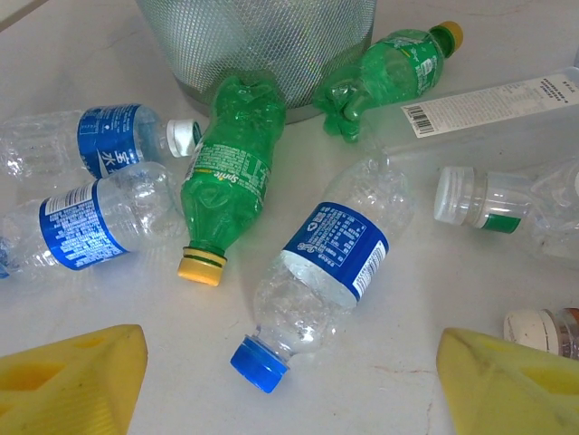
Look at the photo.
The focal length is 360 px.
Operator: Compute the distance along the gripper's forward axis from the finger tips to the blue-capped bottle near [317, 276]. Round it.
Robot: 9 centimeters in the pointing direction.
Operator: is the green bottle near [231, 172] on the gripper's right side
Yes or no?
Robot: No
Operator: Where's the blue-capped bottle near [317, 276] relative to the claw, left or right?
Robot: Pretty sure it's right.
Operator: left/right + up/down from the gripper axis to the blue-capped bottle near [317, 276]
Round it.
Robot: You'd move 1 centimeter right and 5 centimeters down.
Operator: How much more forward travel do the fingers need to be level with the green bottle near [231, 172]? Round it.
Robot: 16 centimeters from the fingertips.
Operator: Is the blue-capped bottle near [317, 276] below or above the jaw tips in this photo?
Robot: In the photo, the blue-capped bottle near [317, 276] is above the jaw tips.
